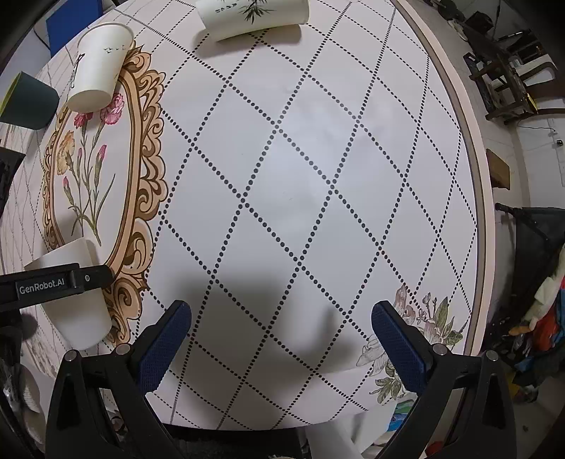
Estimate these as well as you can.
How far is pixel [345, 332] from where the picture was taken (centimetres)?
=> approx. 18.1cm
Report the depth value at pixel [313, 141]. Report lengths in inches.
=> approx. 6.4in
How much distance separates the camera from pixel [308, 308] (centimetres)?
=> approx. 17.7cm
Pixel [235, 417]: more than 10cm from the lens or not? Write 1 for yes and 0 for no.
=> 1
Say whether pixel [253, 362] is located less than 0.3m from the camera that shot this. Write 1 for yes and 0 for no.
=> 1
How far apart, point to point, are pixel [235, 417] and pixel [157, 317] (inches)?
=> approx. 6.0in
